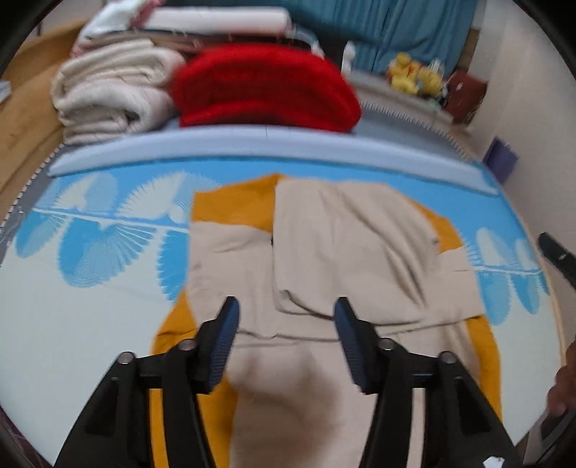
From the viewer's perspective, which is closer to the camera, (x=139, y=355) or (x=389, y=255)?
(x=139, y=355)

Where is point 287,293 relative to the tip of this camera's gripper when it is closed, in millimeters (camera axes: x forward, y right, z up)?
(166, 2, -33)

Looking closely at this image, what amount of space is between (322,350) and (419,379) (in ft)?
0.710

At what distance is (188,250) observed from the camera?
1.070 ft

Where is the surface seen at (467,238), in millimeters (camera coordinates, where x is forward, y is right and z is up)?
(435, 469, 13)

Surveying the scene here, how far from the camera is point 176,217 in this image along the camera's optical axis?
0.384m

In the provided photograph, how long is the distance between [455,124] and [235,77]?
4.025 feet

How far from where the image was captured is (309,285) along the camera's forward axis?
0.992ft

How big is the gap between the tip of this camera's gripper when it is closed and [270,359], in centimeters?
15.9

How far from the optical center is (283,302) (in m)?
0.289

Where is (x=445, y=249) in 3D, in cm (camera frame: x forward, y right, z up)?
(39.3, 34.7, -1.3)

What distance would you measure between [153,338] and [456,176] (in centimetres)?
93.2

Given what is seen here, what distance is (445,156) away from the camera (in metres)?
0.738

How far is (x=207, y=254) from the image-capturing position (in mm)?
322

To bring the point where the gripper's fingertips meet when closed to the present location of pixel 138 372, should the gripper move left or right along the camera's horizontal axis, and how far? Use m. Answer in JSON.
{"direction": "left", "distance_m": 0.057}

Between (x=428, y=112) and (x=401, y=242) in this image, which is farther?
(x=428, y=112)

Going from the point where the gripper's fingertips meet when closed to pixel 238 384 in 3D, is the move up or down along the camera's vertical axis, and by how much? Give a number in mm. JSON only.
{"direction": "down", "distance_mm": 136}

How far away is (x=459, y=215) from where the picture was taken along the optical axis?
1.604 ft

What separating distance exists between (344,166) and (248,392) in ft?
1.744

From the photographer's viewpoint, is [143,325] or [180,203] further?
[180,203]

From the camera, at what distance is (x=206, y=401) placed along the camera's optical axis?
20.4 cm

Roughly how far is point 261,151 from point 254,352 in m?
0.449

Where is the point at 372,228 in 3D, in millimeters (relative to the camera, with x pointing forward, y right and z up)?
(353, 144, 25)

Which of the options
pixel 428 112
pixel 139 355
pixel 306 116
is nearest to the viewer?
pixel 139 355

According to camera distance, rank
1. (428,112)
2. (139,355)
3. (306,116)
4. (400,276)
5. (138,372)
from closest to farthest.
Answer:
1. (138,372)
2. (139,355)
3. (400,276)
4. (306,116)
5. (428,112)

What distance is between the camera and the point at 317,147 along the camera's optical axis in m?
0.525

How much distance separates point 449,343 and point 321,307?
9.39 inches
